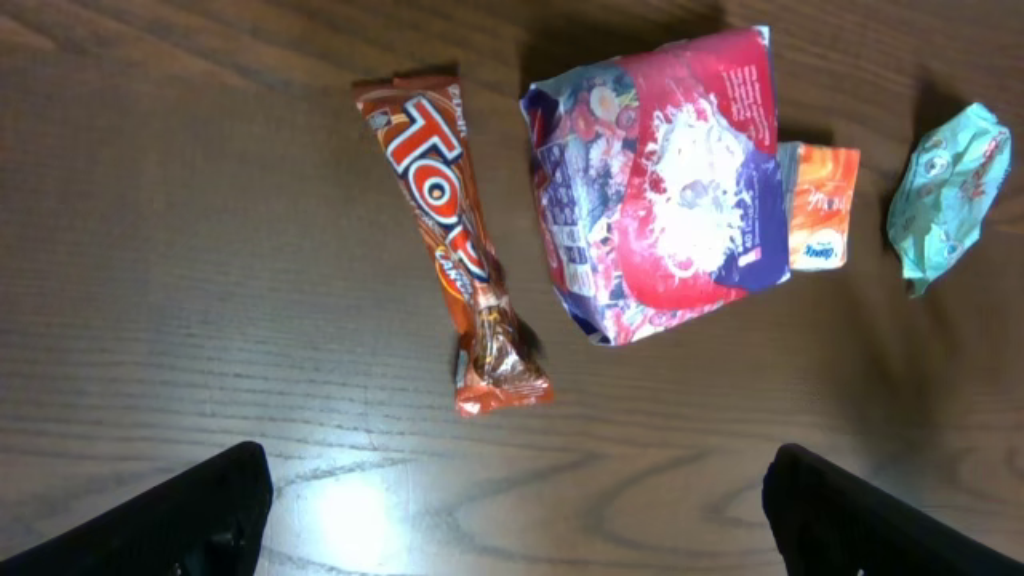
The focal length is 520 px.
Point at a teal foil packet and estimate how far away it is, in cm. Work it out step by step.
Position in the image: (957, 170)
Edges: (909, 279), (985, 106)
Size in the image = √((985 - 909)² + (279 - 106)²) = 189 px
Physical size ≈ 11.5 cm
Distance from the camera = focal length × physical size / size in the image = 520 × 11.5 / 189 = 31.6 cm
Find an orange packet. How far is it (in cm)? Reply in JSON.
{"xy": [410, 106], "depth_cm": 23.4}
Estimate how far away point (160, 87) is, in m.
0.222
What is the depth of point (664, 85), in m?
0.232
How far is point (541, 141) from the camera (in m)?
0.240
